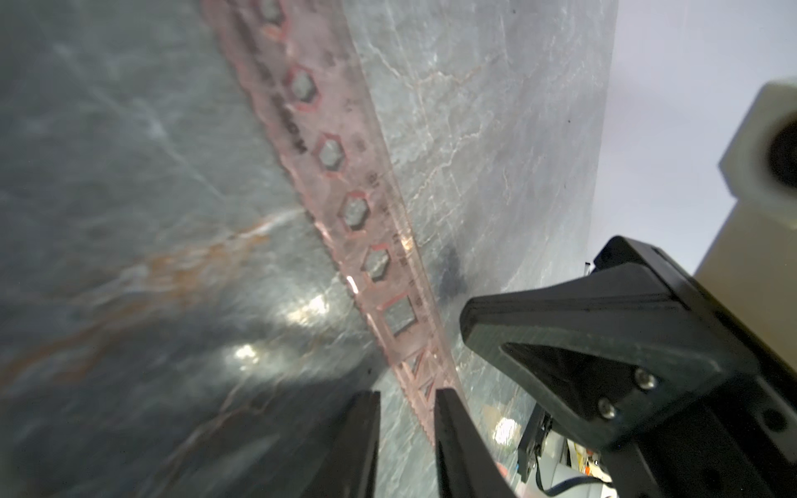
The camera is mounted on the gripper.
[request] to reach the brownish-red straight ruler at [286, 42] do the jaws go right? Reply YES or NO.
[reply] NO
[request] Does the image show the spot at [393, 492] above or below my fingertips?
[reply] below
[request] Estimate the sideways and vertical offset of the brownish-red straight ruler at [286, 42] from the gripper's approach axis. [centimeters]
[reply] 2.4 to the left and 9.7 up
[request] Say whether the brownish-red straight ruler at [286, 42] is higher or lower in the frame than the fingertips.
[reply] higher
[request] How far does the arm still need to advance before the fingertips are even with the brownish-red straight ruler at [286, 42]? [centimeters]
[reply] 0.9
